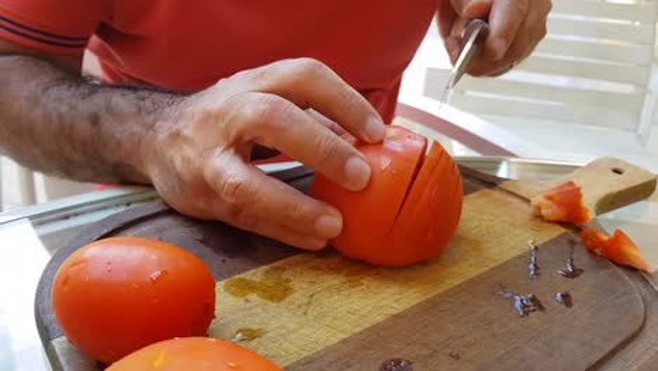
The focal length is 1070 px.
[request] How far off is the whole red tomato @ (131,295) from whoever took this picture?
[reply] Relative to the camera, the whole red tomato @ (131,295) sits at a depth of 0.517 metres.
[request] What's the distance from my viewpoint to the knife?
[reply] The knife sits 0.746 metres from the camera.
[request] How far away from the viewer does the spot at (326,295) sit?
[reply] Measured from the camera, the spot at (326,295) is 0.599 metres away.
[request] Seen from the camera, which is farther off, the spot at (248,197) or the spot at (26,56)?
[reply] Between the spot at (248,197) and the spot at (26,56), the one lying at greater depth is the spot at (26,56).
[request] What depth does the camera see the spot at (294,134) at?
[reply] The camera is separated from the spot at (294,134) by 0.598 metres.
